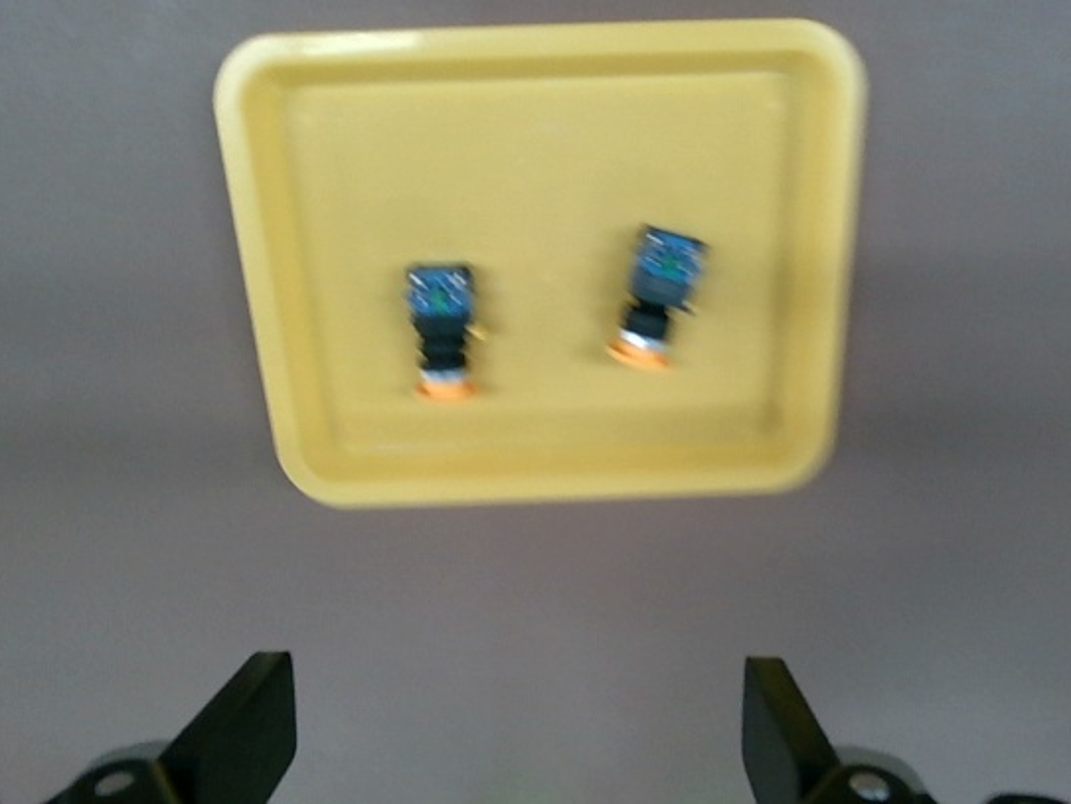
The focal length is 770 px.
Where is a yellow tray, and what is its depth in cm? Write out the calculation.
Position in the image: (534, 159)
Endpoints: (243, 273), (852, 252)
Size in the image = sqrt((852 - 243)**2 + (273 - 252)**2) = 609 px
Real size ~ 34.8 cm
Distance = focal length * real size / size in the image = 770 * 34.8 / 609 = 44.0 cm
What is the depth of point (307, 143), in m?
0.427
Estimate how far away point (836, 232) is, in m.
0.438
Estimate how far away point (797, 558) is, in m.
0.526
